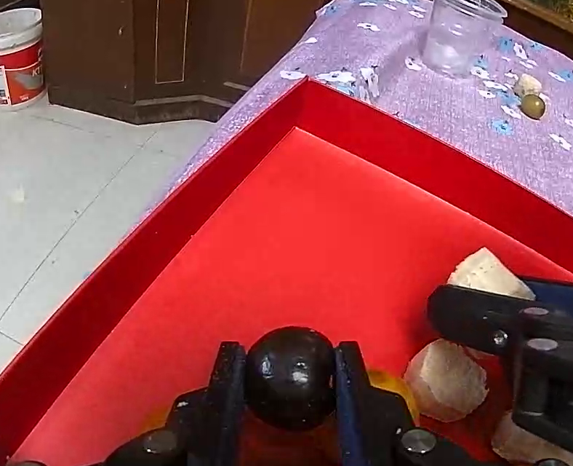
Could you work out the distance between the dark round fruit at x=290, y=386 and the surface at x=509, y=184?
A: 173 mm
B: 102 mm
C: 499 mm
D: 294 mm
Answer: A: 173 mm
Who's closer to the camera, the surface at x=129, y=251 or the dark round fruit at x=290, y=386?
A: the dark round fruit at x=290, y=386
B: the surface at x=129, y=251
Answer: A: the dark round fruit at x=290, y=386
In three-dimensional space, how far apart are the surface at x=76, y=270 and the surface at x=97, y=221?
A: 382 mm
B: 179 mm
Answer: B: 179 mm
